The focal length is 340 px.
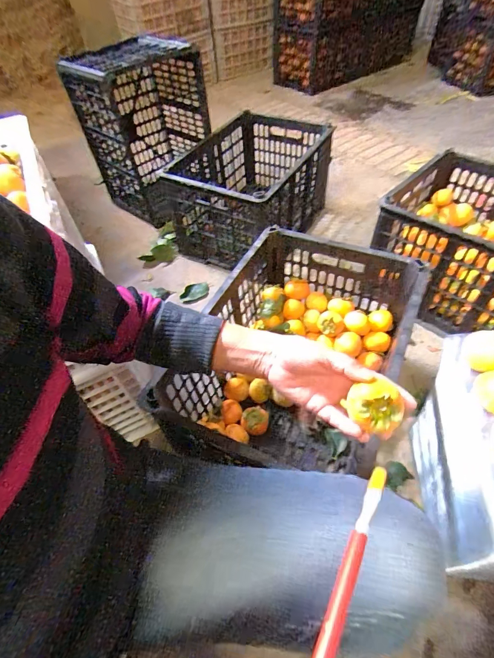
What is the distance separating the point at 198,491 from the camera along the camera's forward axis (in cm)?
38.7

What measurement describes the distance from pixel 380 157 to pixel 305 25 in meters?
0.961

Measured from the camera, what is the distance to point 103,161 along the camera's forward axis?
121.7 centimetres

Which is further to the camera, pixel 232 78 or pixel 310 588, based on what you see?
pixel 232 78

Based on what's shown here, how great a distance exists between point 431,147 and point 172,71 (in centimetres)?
105.4

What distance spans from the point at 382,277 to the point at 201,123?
0.858 m

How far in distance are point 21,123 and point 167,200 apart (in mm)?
609

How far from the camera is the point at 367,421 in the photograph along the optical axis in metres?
0.348

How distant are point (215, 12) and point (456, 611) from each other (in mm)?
2670

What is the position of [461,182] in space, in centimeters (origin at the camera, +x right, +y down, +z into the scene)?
(58.0, -39.6, 93.4)

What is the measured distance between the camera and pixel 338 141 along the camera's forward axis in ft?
5.197

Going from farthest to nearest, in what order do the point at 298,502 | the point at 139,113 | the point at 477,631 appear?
1. the point at 139,113
2. the point at 477,631
3. the point at 298,502

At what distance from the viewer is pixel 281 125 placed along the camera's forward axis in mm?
1154

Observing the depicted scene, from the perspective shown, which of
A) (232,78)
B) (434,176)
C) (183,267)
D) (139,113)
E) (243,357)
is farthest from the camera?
(232,78)

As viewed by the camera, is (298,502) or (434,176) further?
(434,176)

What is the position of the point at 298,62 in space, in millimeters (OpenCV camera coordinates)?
(284, -1462, 1890)

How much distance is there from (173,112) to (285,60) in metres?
1.123

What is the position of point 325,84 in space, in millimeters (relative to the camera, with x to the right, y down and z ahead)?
(469, -1466, 2064)

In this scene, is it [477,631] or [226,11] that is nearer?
[477,631]

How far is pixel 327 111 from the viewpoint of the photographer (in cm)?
180.6

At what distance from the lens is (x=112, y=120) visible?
107.7 cm

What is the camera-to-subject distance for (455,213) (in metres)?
0.963

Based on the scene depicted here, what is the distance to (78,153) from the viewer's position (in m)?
2.119
